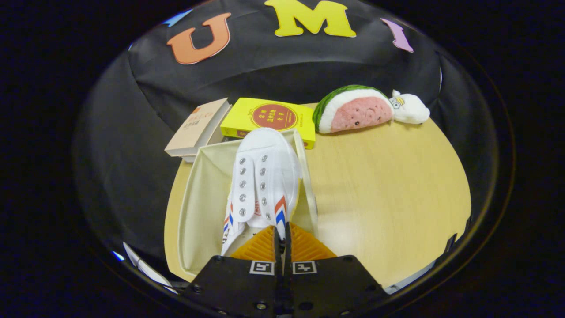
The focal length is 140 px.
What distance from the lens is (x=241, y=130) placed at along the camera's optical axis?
274mm

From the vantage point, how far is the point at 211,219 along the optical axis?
193mm

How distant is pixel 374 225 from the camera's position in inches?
7.22

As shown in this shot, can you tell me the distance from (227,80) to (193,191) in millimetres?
507

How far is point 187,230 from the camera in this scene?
13.6 cm

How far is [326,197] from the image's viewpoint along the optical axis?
242 mm

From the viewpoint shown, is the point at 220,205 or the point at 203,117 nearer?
the point at 220,205

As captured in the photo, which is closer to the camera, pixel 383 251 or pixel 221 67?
pixel 383 251

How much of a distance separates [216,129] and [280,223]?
0.326 metres

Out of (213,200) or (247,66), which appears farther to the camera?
(247,66)

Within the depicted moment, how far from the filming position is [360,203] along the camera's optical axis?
0.718 feet

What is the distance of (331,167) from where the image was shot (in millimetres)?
284

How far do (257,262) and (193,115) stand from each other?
1.587 feet

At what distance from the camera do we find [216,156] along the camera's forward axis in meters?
0.212

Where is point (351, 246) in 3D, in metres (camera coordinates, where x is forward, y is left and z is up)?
(0.169, -0.102, -0.153)

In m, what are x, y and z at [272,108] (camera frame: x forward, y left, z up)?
(0.318, 0.035, 0.147)

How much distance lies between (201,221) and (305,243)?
0.167 metres
